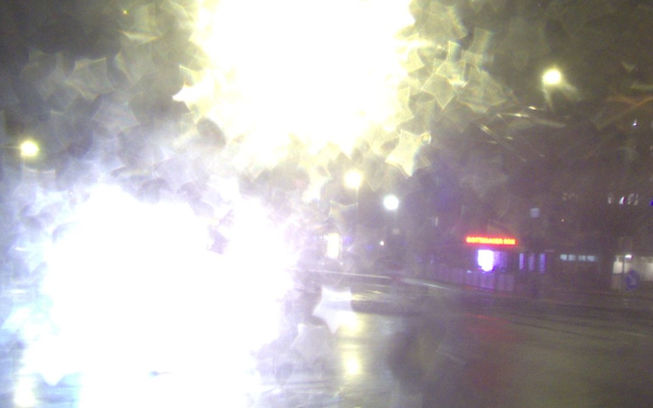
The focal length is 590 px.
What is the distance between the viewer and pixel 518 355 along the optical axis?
9.21 metres

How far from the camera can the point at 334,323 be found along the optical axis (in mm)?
12474

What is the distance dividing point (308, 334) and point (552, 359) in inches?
158

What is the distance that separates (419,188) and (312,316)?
5667 centimetres

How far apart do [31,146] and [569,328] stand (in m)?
34.3

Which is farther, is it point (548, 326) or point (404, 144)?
point (404, 144)

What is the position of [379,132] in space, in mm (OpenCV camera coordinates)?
(5557, -7419, 66156)

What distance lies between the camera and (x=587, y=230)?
64.2 meters

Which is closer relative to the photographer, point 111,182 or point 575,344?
point 575,344

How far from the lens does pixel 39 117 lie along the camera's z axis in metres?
17.1

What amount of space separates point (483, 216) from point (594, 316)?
1754 inches

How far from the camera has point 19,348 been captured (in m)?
8.64

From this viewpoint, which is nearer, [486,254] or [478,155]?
[478,155]

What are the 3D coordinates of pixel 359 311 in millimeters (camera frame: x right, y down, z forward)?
(831, 2700, 15416)

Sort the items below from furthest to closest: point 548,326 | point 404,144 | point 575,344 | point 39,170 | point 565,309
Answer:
point 404,144, point 39,170, point 565,309, point 548,326, point 575,344

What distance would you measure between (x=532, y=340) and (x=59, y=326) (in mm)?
8884

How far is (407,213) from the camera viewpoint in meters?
71.6

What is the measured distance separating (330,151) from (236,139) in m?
11.9

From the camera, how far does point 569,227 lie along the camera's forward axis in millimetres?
63305

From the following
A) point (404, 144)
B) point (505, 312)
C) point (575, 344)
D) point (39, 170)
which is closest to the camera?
point (575, 344)

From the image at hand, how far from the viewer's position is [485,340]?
35.3ft

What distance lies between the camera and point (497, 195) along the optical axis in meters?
61.3

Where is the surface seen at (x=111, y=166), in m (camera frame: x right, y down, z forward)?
(-13.44, -2.27, 35.84)
